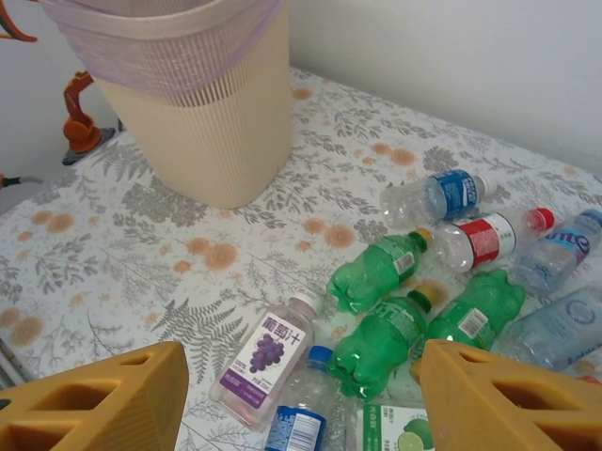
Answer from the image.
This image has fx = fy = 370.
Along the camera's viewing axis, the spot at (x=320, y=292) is 48.5 centimeters out.
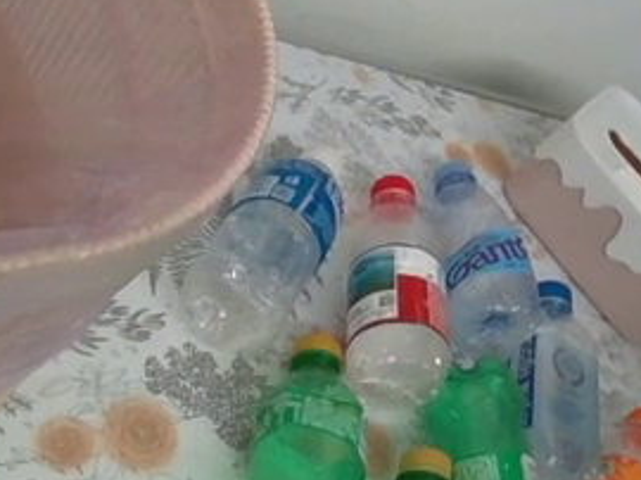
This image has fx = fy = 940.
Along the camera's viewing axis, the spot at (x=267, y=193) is 55.4 centimeters out.
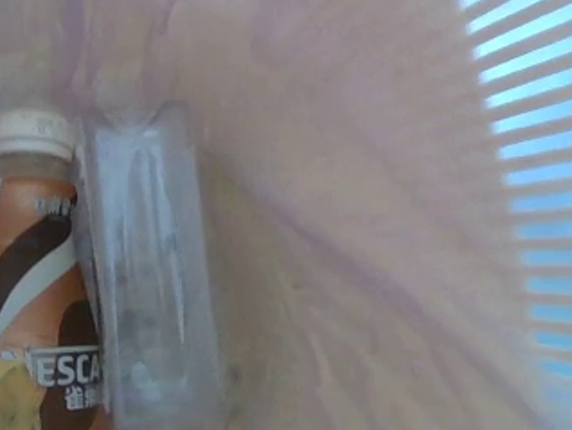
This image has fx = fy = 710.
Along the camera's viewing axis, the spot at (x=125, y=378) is 27.3 centimeters out.
